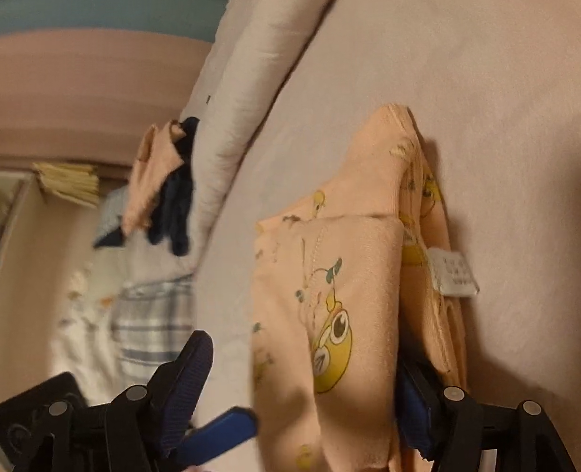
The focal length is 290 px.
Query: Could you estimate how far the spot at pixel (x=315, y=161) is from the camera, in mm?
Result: 232 mm
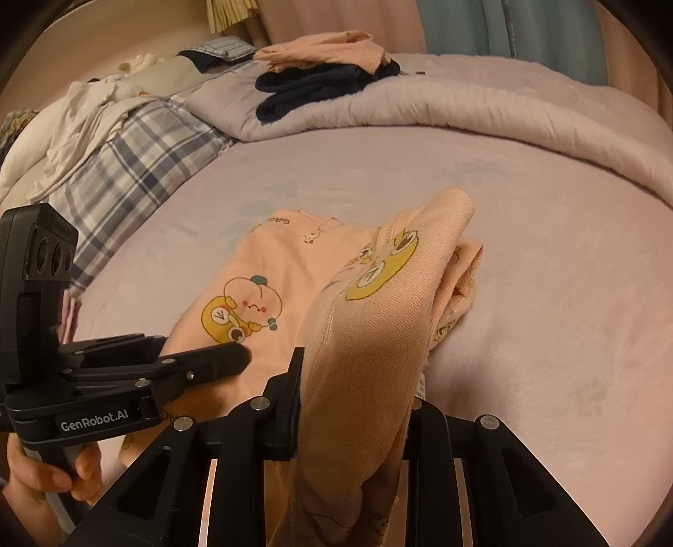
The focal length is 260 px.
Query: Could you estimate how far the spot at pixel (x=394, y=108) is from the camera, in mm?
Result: 370 mm
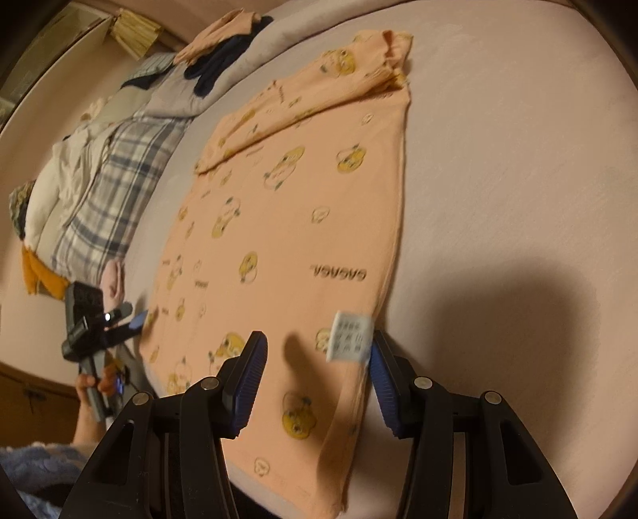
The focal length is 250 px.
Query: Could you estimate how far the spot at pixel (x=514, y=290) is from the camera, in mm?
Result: 73 mm
